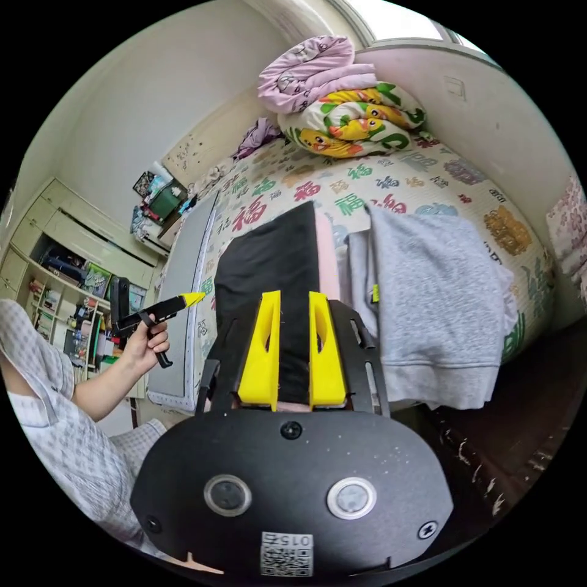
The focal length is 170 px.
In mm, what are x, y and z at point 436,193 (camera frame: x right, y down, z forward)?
(478, -358, 408)

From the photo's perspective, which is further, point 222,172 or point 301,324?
point 222,172

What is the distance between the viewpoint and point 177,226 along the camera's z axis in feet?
5.896

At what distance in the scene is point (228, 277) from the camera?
14.17 inches

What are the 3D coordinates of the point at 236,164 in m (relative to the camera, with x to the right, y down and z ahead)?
(-0.631, -1.424, 1.452)

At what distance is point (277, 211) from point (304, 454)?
2.602 feet

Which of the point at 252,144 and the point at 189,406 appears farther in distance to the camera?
the point at 252,144

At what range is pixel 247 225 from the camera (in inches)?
30.24

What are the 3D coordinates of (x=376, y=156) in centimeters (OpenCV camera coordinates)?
(38.1, -67.0, 60.0)

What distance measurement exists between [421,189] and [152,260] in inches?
151.39

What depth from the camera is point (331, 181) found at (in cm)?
64.3

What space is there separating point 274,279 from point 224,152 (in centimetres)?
227.3

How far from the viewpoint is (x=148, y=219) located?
181.6cm

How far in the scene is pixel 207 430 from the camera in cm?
4.2

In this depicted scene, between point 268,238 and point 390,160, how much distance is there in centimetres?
70.6

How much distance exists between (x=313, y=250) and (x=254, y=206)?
72.1cm

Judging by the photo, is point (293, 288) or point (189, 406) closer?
point (293, 288)

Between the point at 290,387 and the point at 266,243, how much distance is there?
11.39 inches

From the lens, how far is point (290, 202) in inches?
27.43

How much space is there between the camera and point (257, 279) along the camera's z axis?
33.1 cm

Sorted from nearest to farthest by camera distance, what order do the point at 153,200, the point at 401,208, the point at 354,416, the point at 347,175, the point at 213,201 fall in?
the point at 354,416
the point at 401,208
the point at 347,175
the point at 213,201
the point at 153,200

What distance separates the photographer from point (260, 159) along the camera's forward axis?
3.849ft

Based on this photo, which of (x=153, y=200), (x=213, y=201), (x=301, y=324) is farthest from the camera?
(x=153, y=200)
